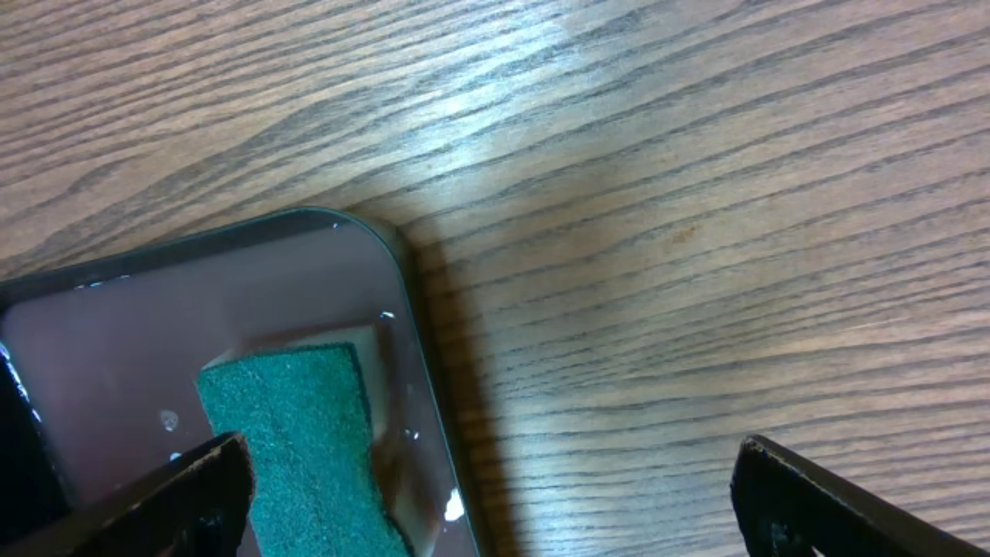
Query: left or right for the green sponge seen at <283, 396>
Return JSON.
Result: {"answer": "left"}
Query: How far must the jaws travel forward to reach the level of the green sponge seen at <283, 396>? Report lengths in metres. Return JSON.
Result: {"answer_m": 0.057}
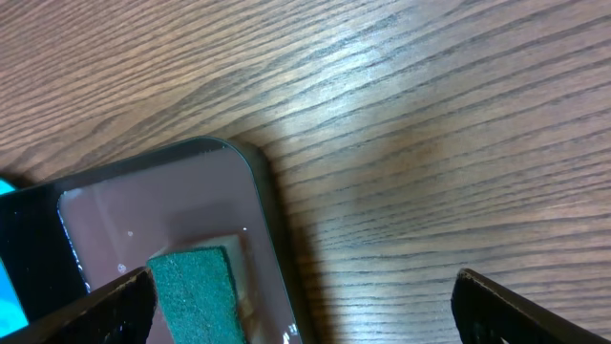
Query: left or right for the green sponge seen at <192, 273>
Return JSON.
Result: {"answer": "left"}
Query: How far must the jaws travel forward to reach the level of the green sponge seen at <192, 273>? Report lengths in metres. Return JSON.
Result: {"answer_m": 0.066}
